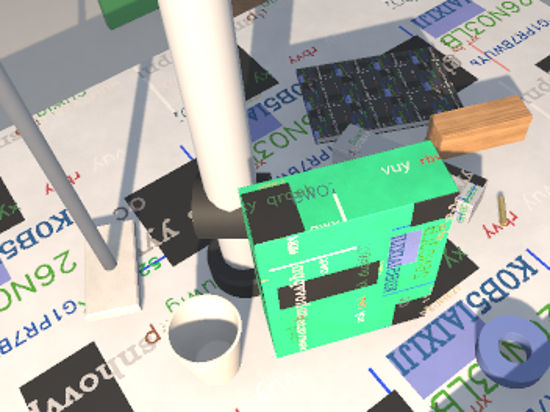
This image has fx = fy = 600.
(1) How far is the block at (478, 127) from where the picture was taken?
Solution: Approximately 71.5 cm.
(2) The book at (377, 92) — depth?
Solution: Approximately 80.9 cm.
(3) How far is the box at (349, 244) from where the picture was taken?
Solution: Approximately 46.7 cm.
